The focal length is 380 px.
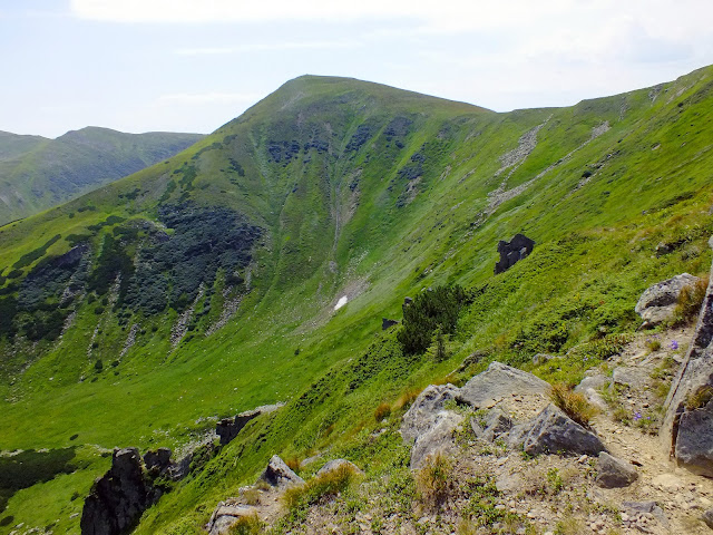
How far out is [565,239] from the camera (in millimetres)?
33969

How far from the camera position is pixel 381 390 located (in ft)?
88.0

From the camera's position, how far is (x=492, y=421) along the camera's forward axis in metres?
13.0

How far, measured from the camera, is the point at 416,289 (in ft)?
253

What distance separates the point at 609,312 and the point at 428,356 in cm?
1240

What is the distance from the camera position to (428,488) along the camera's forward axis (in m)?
11.5

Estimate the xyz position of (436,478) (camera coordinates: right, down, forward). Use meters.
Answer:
(2.43, 6.43, 11.65)

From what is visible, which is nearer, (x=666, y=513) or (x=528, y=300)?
(x=666, y=513)

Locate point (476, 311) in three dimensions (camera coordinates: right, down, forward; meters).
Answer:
(9.12, 3.35, 29.12)

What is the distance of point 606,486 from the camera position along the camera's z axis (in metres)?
9.35

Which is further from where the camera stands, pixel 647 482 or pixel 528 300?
pixel 528 300

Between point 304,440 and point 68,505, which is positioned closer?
point 304,440

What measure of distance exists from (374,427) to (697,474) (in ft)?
42.5

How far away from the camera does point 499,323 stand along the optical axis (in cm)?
2473

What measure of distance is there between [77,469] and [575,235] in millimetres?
85072

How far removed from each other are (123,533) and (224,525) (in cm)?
3830

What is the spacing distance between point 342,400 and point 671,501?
77.7 ft

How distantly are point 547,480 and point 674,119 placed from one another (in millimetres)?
94846

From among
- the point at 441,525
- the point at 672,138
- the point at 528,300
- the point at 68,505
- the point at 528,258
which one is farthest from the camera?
the point at 672,138

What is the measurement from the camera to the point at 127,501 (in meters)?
43.8

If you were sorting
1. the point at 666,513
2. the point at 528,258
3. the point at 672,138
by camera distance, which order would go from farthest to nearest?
the point at 672,138 → the point at 528,258 → the point at 666,513

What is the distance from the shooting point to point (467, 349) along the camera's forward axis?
23.8m

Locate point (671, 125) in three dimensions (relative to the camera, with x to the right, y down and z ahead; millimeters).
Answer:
(61358, -27693, 74562)
